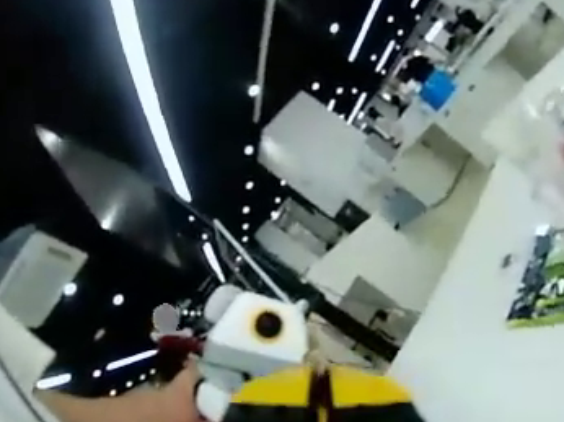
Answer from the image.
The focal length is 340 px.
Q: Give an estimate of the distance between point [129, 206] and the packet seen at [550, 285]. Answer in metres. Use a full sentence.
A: The real-world distance between point [129, 206] and the packet seen at [550, 285] is approximately 0.82 m.
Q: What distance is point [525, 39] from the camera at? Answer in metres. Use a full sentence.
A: The z-distance from the camera to point [525, 39] is 2.36 m.
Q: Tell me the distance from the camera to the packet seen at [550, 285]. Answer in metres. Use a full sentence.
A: Seen from the camera, the packet seen at [550, 285] lies at a depth of 0.28 m.
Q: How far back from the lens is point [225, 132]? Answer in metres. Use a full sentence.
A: Point [225, 132] lies at roughly 4.33 m from the camera.
